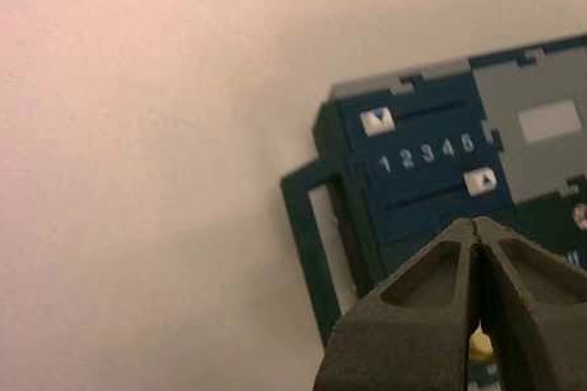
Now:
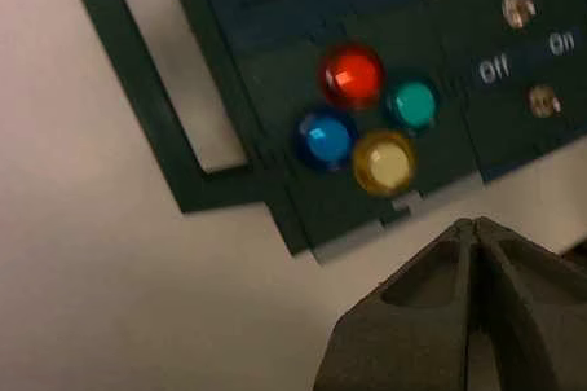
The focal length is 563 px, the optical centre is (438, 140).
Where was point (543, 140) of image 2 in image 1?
out of view
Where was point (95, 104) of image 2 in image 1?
[265, 277]
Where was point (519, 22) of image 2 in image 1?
[586, 226]
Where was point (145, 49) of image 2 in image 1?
[320, 237]
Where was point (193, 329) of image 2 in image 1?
out of view
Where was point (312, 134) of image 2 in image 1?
hidden
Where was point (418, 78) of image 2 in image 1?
hidden
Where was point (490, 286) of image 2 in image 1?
on the gripper
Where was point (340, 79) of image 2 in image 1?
hidden
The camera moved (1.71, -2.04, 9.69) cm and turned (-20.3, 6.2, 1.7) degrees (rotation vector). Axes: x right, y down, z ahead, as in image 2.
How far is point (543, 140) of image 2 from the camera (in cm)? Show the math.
Match in image 1: out of view, so can't triangulate
Depth by eye ≈ 32.4 cm
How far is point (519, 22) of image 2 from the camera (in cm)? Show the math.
Match in image 1: (586, 226)
Lens distortion: small
Without the rotation = (586, 226) rotated by (20.3, -6.2, -1.7) degrees = (522, 21)
Parallax in x = 522 − 519 = 3 px, too small to triangulate
Depth by eye ≈ 30.9 cm
